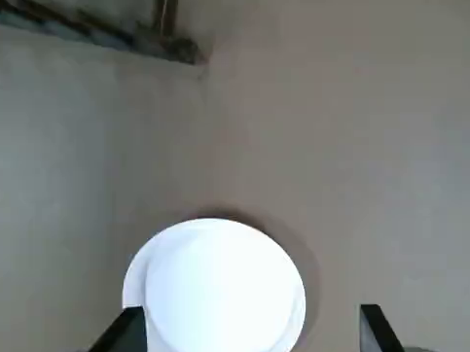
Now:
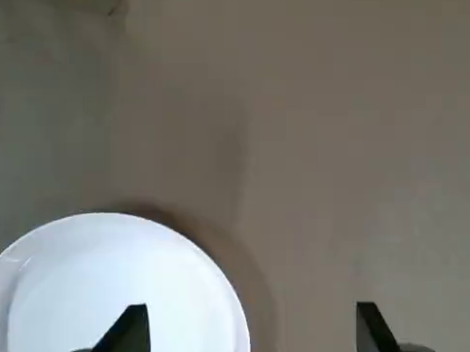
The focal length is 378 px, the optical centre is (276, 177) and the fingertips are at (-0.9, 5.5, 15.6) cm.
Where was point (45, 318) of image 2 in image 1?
[168, 290]
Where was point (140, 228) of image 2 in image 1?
[229, 227]
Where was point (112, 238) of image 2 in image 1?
[209, 234]
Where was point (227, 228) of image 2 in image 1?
[287, 223]
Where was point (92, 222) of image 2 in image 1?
[195, 225]
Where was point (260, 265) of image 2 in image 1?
[311, 247]
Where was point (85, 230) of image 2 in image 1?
[191, 231]
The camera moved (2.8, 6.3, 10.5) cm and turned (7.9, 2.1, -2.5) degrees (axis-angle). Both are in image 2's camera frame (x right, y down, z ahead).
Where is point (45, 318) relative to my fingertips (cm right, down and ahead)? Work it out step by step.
Same point in image 1: (168, 290)
Lens distortion: small
Corrected for the turn = (168, 290) rotated by (-7.9, -2.1, 2.5) degrees = (140, 346)
Shift in x = 140 - 45 = 95 px
Pixels from centre = 140 - 276 = -136 px
Depth = (focal length · move right - pixels from centre · move ahead) / shift = (378 · 2.8 - (-136) · 10.5) / 95 = (1058.4 - (-1428)) / 95 = 2486.4 / 95 = 26.2 cm
Right of the camera ≈ -16.2 cm
Down from the camera ≈ 9.9 cm
Offset = (right, down, depth) - fingertips = (-16.2, 9.9, 26.2) - (-0.9, 5.5, 15.6) = (-15.3, 4.4, 10.6) cm
Is that point where the fingertips would close? no
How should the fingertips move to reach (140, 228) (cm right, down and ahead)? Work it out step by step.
Same point in image 1: (229, 227)
Lens distortion: small
Corrected for the turn = (229, 227) rotated by (-7.9, -2.1, 2.5) degrees = (210, 279)
Shift in x = 210 - 140 = 70 px
Pixels from centre = 210 - 276 = -66 px
Depth = (focal length · move right - pixels from centre · move ahead) / shift = (378 · 2.8 - (-66) · 10.5) / 70 = (1058.4 - (-693)) / 70 = 1751.4 / 70 = 25.0 cm
Right of the camera = (x - centre x) · depth / focal length = (140 - 276) · 25.0 / 378 = -9.0 cm
Down from the camera = (y - centre y) · depth / focal length = (228 - 177) · 25.0 / 378 = 3.4 cm
Offset = (right, down, depth) - fingertips = (-9.0, 3.4, 25.0) - (-0.9, 5.5, 15.6) = (-8.1, -2.1, 9.4) cm
Is that point where the fingertips would close? no
